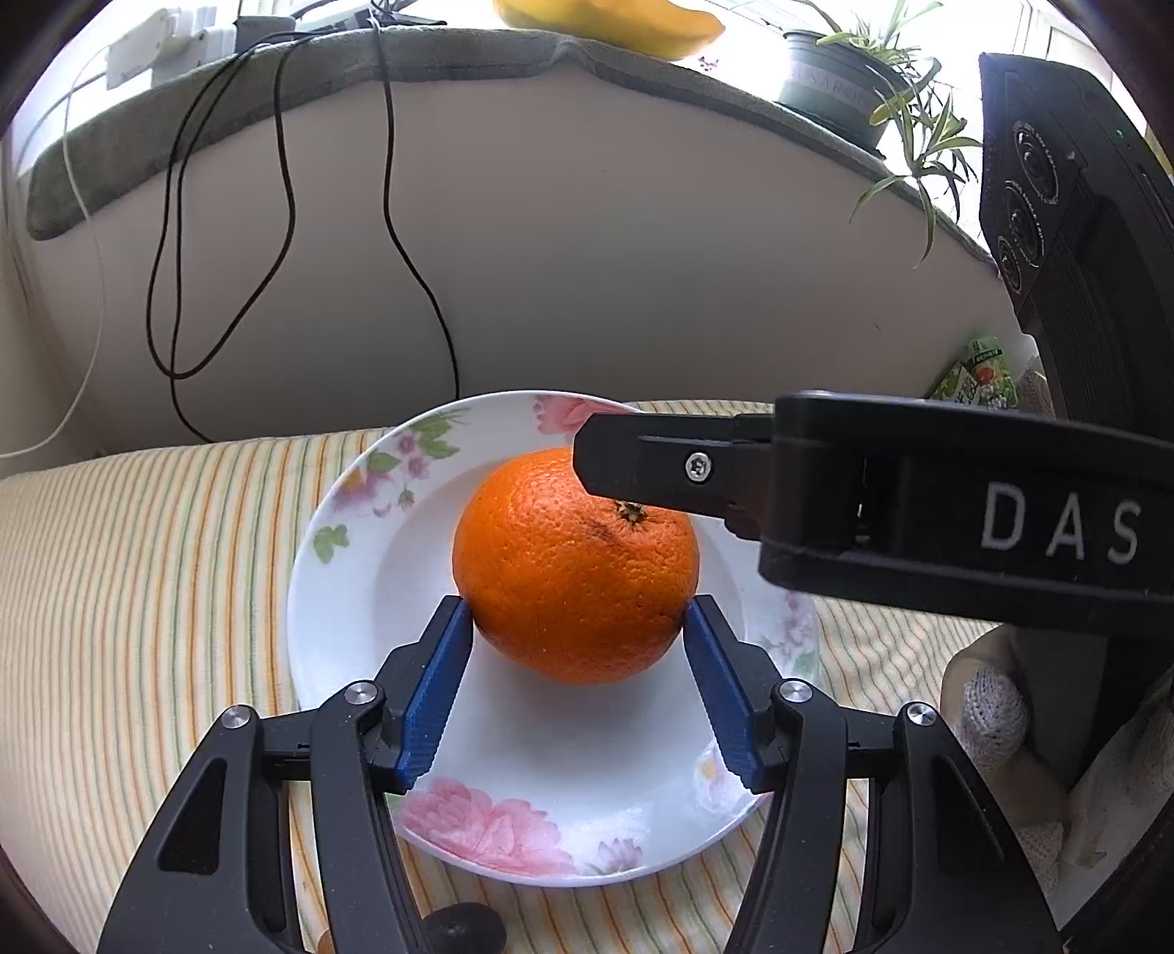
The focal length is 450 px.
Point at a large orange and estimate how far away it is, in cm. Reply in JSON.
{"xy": [580, 584], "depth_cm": 10.6}
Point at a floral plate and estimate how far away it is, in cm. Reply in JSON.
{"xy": [552, 783], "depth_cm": 11.5}
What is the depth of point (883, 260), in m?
0.365
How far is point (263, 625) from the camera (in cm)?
13.3
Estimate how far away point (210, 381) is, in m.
0.269
